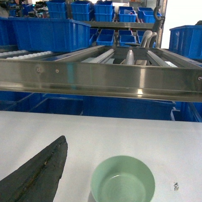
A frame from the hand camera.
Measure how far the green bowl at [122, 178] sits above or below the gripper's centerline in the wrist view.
down 24.8 centimetres

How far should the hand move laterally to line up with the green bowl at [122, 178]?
left 1.0 centimetres

